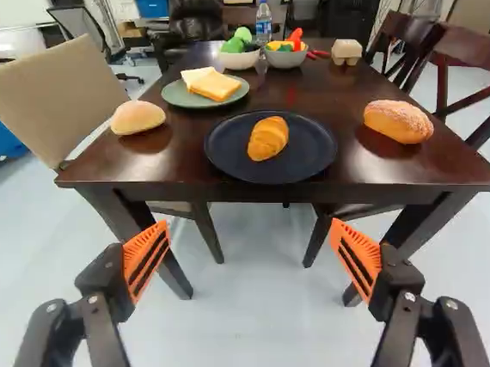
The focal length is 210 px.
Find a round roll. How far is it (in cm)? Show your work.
Position in the image: (401, 120)
Endpoints: (368, 104), (430, 136)
Span in the image = √((430 − 368)² + (136 − 104)²) = 70 px
Real span ≈ 12.6 cm
Distance = focal length × real span / span in the image = 210 × 12.6 / 70 = 37.8 cm
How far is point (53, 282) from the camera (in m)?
0.887
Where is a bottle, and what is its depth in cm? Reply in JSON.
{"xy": [263, 26], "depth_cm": 70.5}
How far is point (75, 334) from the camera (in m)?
0.107
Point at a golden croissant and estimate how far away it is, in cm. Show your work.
Position in the image: (269, 137)
Endpoints: (249, 138), (288, 138)
Span in the image = 288 − 249 = 39 px
Real span ≈ 7.1 cm
Distance = focal length × real span / span in the image = 210 × 7.1 / 39 = 38.2 cm
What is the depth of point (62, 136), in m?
0.610
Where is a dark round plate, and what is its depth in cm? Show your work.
Position in the image: (309, 152)
Endpoints: (205, 147), (336, 147)
Span in the image = 336 − 205 = 131 px
Real span ≈ 23.0 cm
Distance = focal length × real span / span in the image = 210 × 23.0 / 131 = 36.9 cm
